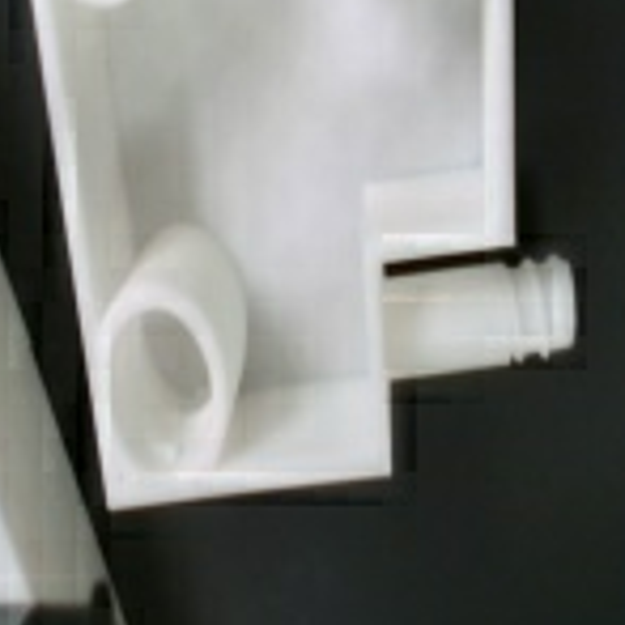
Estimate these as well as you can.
<question>Estimate how far from the lens point (x=588, y=116) is.</question>
<answer>169 millimeters.</answer>
<question>Compute the depth of point (x=499, y=278) in camera coordinates.</question>
<answer>166 millimeters.</answer>
<question>Find the depth of point (x=325, y=265).</question>
<answer>184 millimeters.</answer>
<question>Depth estimate for point (x=91, y=554), please.</question>
<answer>206 millimeters.</answer>
<question>What's the straight distance from point (x=325, y=265) over to point (x=588, y=19)?</question>
<answer>77 millimeters.</answer>
<question>At what distance from the camera does point (x=588, y=19) appear?</question>
<answer>164 millimeters.</answer>
